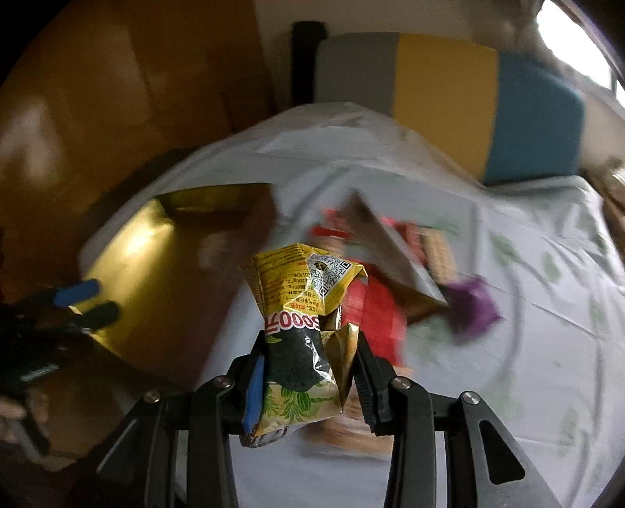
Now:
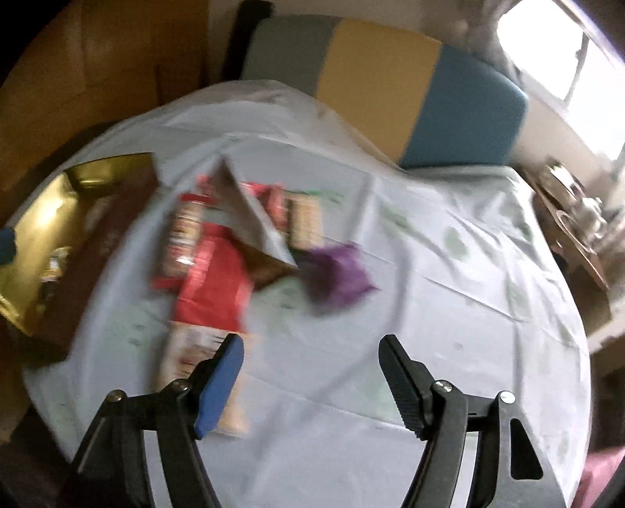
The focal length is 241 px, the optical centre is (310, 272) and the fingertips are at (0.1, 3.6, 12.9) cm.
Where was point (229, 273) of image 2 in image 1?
[382, 310]
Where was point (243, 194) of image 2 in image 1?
[386, 232]
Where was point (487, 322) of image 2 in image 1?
[577, 341]
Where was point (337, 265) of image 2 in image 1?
[474, 299]
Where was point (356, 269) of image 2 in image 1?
[486, 301]
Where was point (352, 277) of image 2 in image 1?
[484, 309]
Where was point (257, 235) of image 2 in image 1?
[406, 273]
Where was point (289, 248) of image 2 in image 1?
[436, 285]
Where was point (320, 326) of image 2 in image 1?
[460, 355]
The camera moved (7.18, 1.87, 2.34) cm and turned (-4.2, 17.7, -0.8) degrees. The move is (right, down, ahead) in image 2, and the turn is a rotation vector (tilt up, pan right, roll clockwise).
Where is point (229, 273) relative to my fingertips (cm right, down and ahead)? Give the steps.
Same point in image 1: (382, 310)
Lens distortion: too large to triangulate
Estimated depth ≈ 20.8 cm
Right of the camera ≈ -7.3 cm
Down from the camera ≈ 0.1 cm
From the fingertips = (right, down, depth) - fingertips = (-7.3, 0.1, 20.8) - (0.1, 3.6, 12.9) = (-7.4, -3.5, 7.9) cm
Between the fingers? no
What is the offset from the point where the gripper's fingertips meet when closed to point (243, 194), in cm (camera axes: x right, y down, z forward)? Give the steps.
Same point in image 1: (386, 232)
Lens distortion: too large to triangulate
Estimated depth ≈ 23.0 cm
Right of the camera ≈ -6.9 cm
Down from the camera ≈ -8.0 cm
From the fingertips = (right, down, depth) - fingertips = (-6.9, -8.0, 23.0) - (0.1, 3.6, 12.9) = (-7.0, -11.6, 10.1) cm
Between the fingers? no
